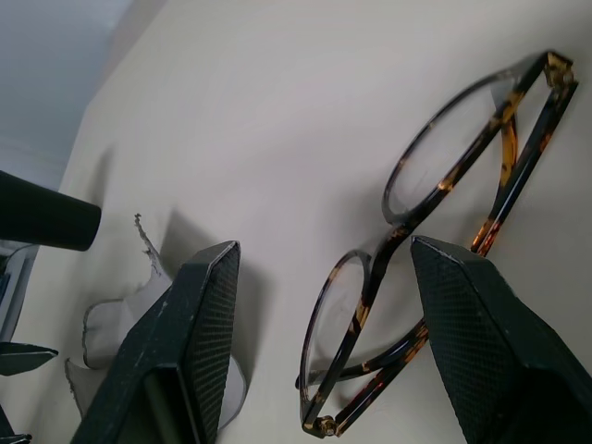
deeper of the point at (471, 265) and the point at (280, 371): The point at (280, 371)
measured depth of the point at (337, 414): 12.2 centimeters
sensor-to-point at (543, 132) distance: 10.3 centimeters
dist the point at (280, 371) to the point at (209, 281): 9.8 centimeters
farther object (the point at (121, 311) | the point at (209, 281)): The point at (121, 311)
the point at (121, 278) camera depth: 33.3 centimeters
